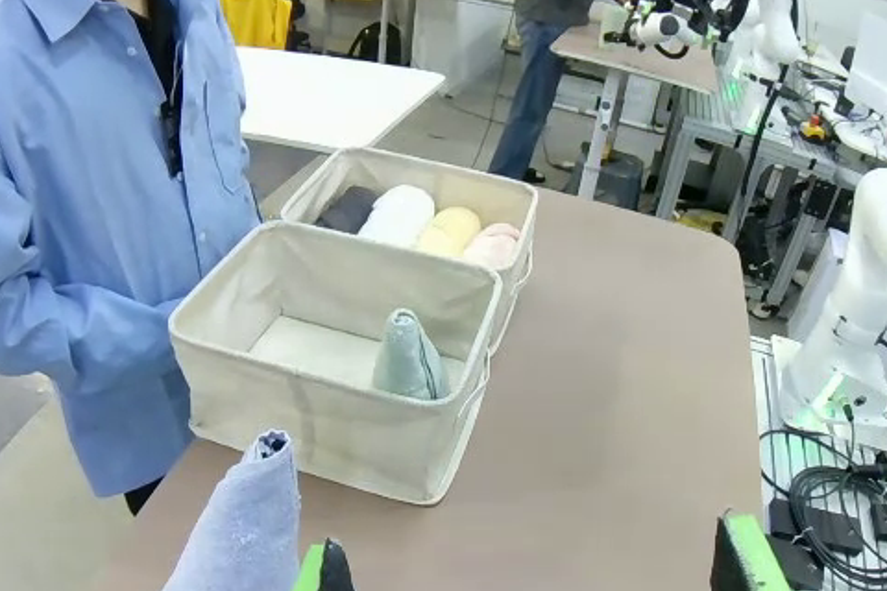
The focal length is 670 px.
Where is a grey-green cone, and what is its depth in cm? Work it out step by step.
Pixel: (411, 357)
Endpoints: (412, 313), (412, 398)
Apparent size = 398 - 313 = 85 px
Real size ~ 7.3 cm
Distance = focal length * real size / apparent size = 670 * 7.3 / 85 = 57.5 cm
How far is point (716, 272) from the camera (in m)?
1.038
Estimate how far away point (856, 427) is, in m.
0.954
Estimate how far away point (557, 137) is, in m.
3.603
